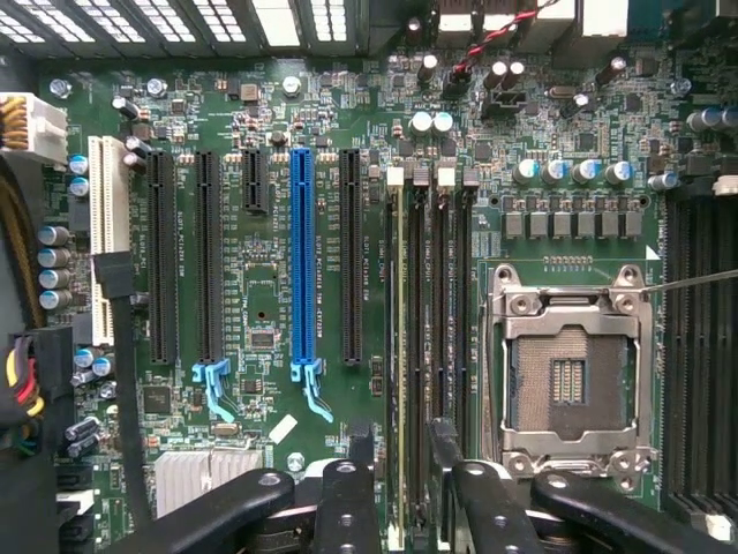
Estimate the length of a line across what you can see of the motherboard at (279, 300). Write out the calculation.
Real size ≈ 26.7 cm
Edges: (42, 304), (659, 295)
Size in pixels = sqrt((659 - 42)^2 + (304 - 295)^2) = 617 px
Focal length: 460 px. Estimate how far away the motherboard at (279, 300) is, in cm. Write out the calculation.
Distance = focal length * real size / size in pixels = 460 * 26.7 / 617 = 19.9 cm
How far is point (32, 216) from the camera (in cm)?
19.0
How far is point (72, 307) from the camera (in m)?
0.198
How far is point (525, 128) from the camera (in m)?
0.197
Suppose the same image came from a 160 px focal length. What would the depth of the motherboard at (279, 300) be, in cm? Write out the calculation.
Distance = focal length * real size / size in pixels = 160 * 26.7 / 617 = 6.9 cm
